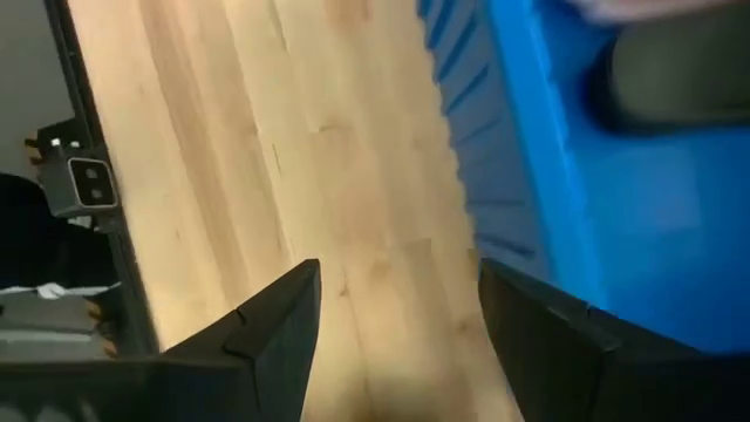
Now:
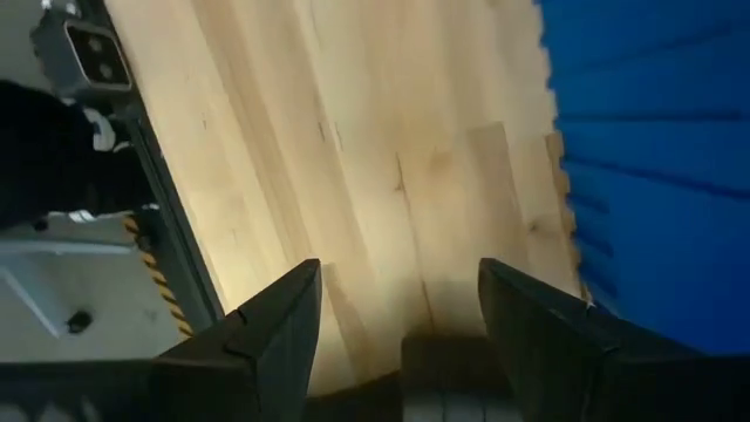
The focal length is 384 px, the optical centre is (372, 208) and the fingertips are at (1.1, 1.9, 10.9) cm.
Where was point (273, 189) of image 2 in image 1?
[234, 295]
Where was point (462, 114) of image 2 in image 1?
[399, 230]
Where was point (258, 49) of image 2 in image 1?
[229, 176]
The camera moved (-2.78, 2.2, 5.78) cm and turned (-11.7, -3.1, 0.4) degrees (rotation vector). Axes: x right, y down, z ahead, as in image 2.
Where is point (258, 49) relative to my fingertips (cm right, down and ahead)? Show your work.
In image 1: (229, 176)
Lens distortion: small
Without the rotation = (229, 176) rotated by (11.7, 3.1, -0.4) degrees = (247, 97)
Shift in y = 97 - 49 = 48 px
Pixels from centre = 97 - 208 = -111 px
Depth = (focal length * move down - pixels from centre * move ahead) / shift = (384 * 2.2 - (-111) * 5.78) / 48 = (844.8 - (-641.58)) / 48 = 1486.38 / 48 = 31.0 cm
Right of the camera = (x - centre x) * depth / focal length = (258 - 372) * 31.0 / 384 = -9.2 cm
Down from the camera = (y - centre y) * depth / focal length = (49 - 208) * 31.0 / 384 = -12.8 cm
Offset = (right, down, depth) - fingertips = (-9.2, -12.8, 31.0) - (1.1, 1.9, 10.9) = (-10.3, -14.7, 20.1) cm
Would closing now pinch that exact spot? no
